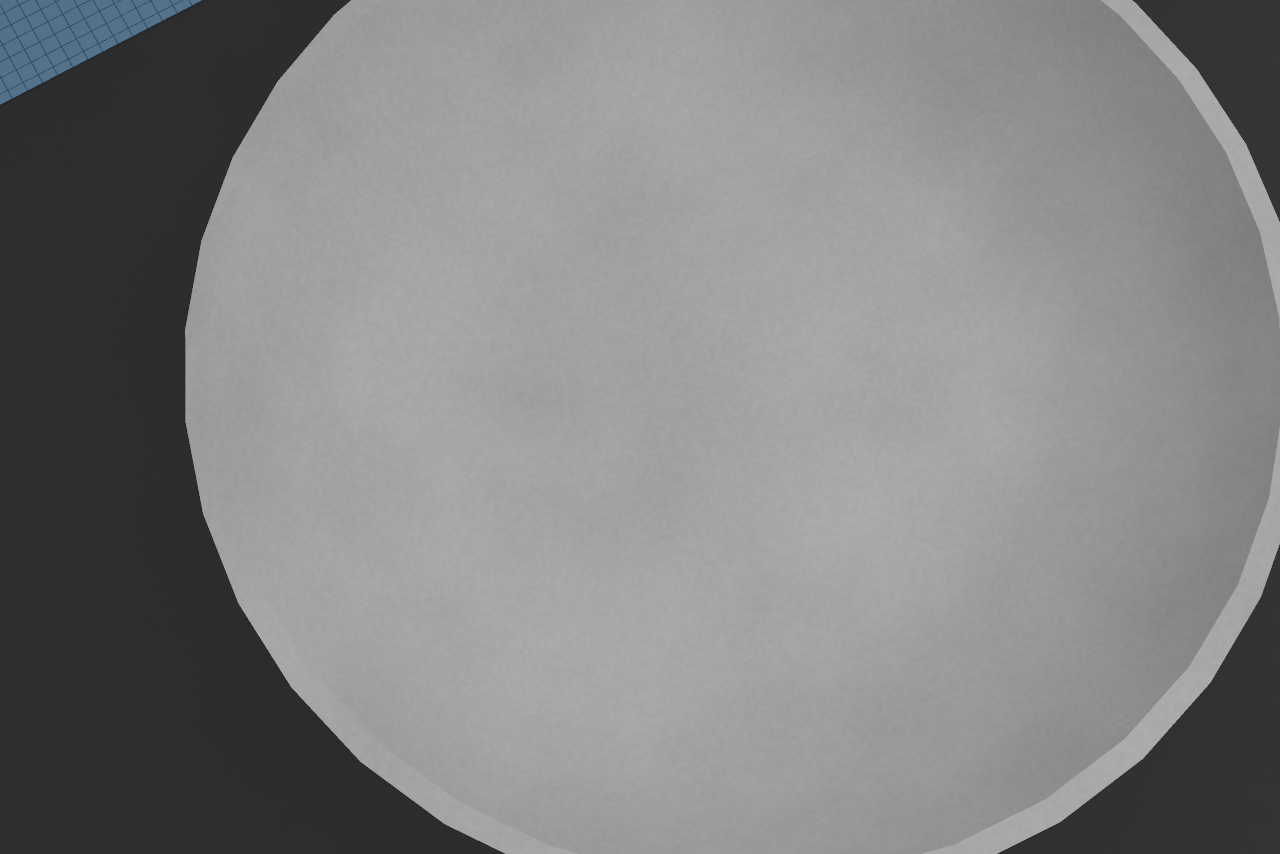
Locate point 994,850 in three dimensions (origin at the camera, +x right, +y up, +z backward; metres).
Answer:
(0.041, -0.049, -0.176)

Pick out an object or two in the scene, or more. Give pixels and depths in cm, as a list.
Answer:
- bowl (742, 411): 21.6 cm

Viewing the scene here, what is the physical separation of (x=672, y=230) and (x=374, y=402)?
5.1 centimetres

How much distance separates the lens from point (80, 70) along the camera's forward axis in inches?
9.41

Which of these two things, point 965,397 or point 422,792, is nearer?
point 422,792

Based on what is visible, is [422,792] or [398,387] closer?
[422,792]

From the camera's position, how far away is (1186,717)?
20.6 cm

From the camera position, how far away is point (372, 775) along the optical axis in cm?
20.7

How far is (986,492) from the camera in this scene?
212 mm

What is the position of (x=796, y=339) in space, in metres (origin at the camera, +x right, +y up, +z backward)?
(0.023, 0.013, -0.219)

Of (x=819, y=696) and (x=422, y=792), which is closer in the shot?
(x=422, y=792)

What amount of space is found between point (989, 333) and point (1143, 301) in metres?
0.02

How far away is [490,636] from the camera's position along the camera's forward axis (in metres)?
0.20

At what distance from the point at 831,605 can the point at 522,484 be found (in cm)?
4.6

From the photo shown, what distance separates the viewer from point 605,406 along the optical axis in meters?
0.22

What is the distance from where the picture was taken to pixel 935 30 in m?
0.22

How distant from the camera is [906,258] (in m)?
0.22

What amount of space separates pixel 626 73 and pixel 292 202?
0.177 feet
